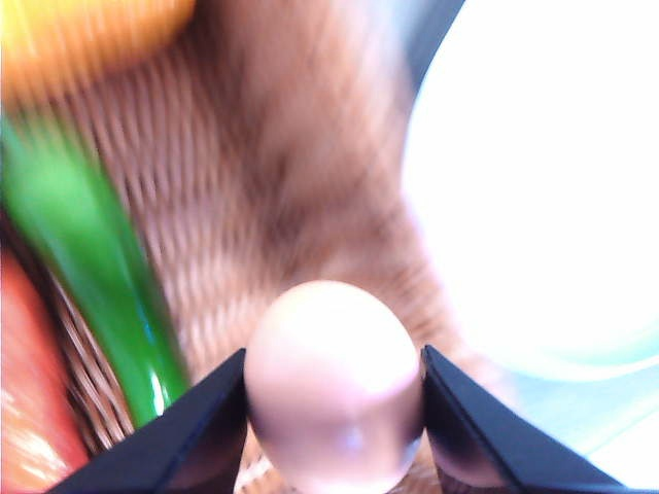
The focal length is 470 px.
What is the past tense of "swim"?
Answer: It is "swam".
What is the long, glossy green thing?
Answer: It looks like a green chili pepper.
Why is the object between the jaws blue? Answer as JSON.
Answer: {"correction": "The object between the jaws is not blue; it is pale pinkish-beige."}
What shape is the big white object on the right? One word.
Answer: Round
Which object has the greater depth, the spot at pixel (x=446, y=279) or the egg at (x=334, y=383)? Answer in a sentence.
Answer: Comparing how far the spot at pixel (x=446, y=279) and the egg at (x=334, y=383) are from the camera, the farther is the spot at pixel (x=446, y=279).
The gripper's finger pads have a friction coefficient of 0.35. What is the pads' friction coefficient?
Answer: It is 0.35.
